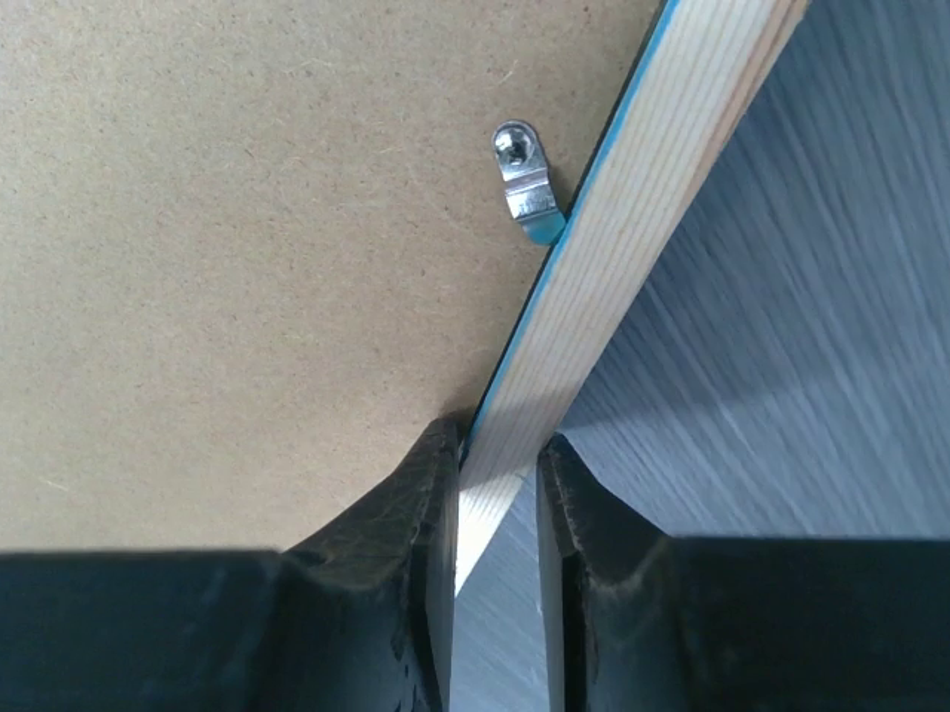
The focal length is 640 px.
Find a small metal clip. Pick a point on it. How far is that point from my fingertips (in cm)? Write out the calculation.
Where the fingertips would meet: pixel (500, 442), depth ≈ 14.9 cm
Small metal clip: pixel (527, 178), depth ≈ 11.3 cm
Ahead = object depth - fingertip depth = 11.3 - 14.9 = -3.6 cm
Right of the fingertips ≈ 0.6 cm
Down from the fingertips ≈ -5.1 cm
Straight-line distance = √(ahead² + right² + down²) = √((-3.6)² + 0.6² + (-5.1)²) = 6.3 cm
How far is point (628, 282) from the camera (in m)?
0.116
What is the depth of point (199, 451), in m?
0.178
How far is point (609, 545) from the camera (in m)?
0.080
